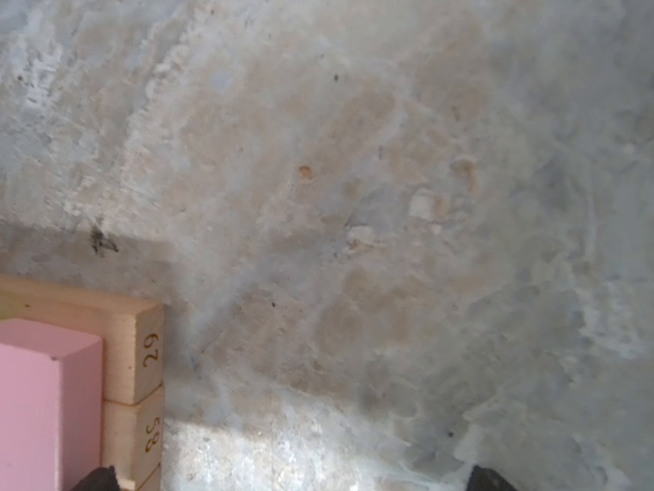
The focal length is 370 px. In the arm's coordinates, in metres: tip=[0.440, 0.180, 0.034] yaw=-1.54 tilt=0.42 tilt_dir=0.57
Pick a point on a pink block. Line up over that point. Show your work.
Pink block: pixel (23, 427)
Going straight down, the gripper lands at: (298, 455)
Offset right in the image ≈ -0.065 m
Offset up in the image ≈ 0.016 m
Image right, in the arm's axes = (cos(yaw), sin(yaw)) = (cos(-1.54), sin(-1.54)) = (0.031, -1.000)
Image up, in the arm's axes = (-sin(yaw), cos(yaw)) = (1.000, 0.031)
Move = offset right × image right + offset up × image up = -0.065 × (0.031, -1.000) + 0.016 × (1.000, 0.031) = (0.014, 0.065) m
Target = tip + move = (0.440, 0.180) + (0.014, 0.065) = (0.454, 0.245) m
Length of the move = √(0.014² + 0.065²) = 0.066 m
Lined up to begin with (within 0.02 m)? 0.066 ≥ 0.02, so no
